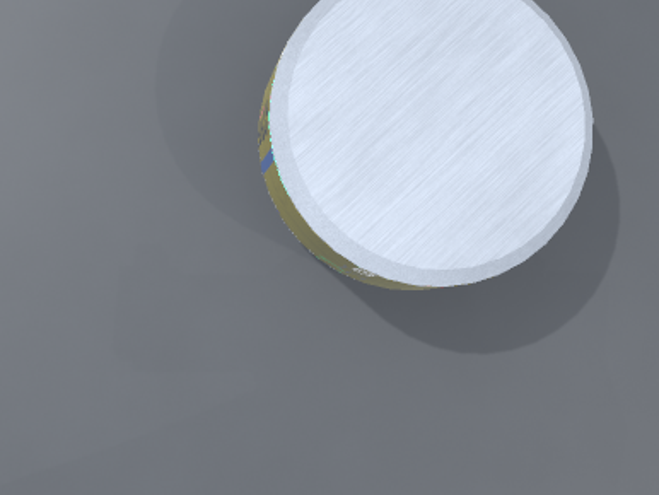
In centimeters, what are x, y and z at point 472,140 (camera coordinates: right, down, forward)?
(3.6, -2.7, 24.8)

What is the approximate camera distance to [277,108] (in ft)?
0.795

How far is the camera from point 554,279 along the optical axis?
286 mm

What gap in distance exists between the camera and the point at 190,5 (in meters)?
0.273

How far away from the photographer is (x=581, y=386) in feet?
0.936

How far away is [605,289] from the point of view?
0.289 meters

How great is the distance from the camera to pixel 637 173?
294mm

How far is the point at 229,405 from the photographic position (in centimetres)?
26.7

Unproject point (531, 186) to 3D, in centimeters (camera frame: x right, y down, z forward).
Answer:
(5.1, -1.5, 25.0)

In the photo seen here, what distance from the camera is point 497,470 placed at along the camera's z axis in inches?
10.98

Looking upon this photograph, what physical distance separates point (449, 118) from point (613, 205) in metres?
0.071

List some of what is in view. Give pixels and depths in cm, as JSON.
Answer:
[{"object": "can", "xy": [425, 127], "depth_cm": 24.6}]
